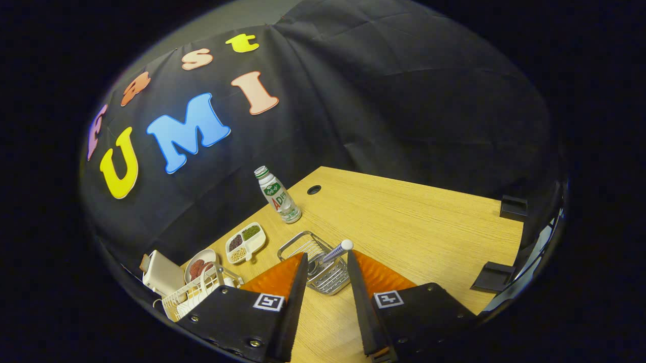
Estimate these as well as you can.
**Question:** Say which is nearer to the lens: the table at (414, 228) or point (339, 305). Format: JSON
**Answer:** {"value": "point (339, 305)"}

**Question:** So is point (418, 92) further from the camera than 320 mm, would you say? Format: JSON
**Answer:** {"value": true}

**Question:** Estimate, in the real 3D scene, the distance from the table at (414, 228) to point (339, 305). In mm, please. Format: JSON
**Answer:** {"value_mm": 229}

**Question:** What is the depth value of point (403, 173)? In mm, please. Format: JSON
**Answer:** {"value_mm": 848}

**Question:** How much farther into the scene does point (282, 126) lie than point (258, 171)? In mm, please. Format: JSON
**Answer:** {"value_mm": 397}

